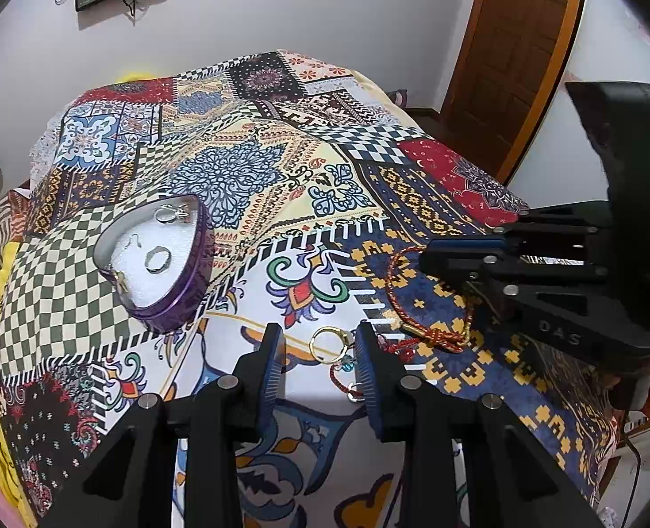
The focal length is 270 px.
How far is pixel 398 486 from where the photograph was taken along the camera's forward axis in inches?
3.29

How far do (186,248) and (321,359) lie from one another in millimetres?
120

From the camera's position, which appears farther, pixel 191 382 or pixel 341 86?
pixel 341 86

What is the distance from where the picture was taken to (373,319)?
14.3 cm

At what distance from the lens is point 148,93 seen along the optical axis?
436mm

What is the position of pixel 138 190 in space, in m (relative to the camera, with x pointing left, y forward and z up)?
(0.222, 0.262, 0.088)

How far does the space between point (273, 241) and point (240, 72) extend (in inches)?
24.37

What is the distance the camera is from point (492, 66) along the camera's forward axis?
3.919ft

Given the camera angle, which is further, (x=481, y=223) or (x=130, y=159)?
(x=130, y=159)

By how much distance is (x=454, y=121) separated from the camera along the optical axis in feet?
5.571

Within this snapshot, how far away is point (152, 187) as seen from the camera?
0.794 feet

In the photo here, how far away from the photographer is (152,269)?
164 mm

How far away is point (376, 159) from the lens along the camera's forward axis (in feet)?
0.838

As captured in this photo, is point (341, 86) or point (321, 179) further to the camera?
point (341, 86)

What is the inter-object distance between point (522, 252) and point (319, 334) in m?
0.130

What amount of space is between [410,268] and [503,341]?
0.246 ft

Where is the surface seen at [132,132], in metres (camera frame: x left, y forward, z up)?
(0.329, 0.341, 0.225)

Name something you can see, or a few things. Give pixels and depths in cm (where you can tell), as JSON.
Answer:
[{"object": "purple heart-shaped tin", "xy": [160, 265], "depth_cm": 16.5}, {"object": "wooden door", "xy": [514, 57]}, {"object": "bedspread", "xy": [240, 172], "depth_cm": 23.9}, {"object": "bracelet", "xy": [393, 296]}, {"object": "gold ring", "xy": [326, 345]}]
